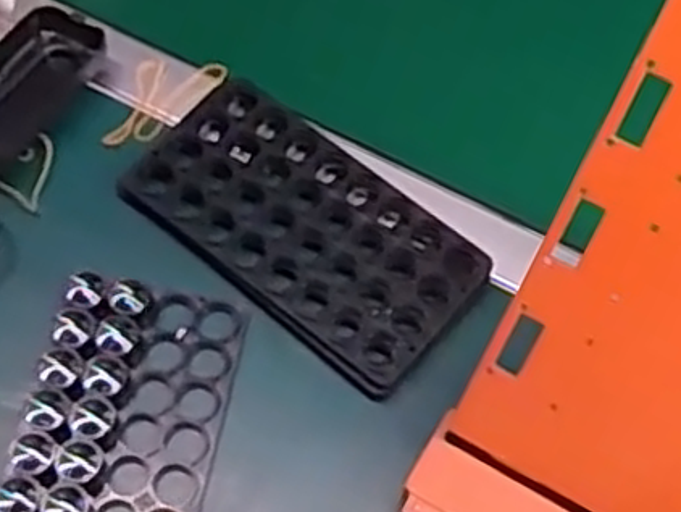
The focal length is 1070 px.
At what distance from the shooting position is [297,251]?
1.992 feet

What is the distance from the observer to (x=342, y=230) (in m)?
0.610

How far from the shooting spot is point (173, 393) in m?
0.568

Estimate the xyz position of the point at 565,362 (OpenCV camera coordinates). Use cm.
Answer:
(10.4, 4.9, 48.8)

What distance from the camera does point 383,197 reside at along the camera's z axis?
24.35 inches

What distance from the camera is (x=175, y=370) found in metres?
0.573

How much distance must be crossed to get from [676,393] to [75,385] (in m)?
0.298

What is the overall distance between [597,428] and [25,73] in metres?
0.396

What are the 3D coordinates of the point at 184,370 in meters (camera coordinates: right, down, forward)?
(-0.083, 0.062, 0.574)

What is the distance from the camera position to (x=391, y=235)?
0.605 m

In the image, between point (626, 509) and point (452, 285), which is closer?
point (626, 509)

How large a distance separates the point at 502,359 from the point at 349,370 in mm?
106

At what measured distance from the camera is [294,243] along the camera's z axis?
609mm

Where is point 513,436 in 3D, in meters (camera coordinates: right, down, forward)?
(0.083, 0.087, 0.504)

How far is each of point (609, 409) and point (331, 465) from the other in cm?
15.2

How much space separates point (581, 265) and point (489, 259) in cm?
12.1

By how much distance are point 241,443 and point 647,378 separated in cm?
21.1

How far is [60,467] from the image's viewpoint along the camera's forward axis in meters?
0.531

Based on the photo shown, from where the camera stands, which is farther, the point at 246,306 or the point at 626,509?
the point at 246,306

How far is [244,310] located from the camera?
23.49 inches
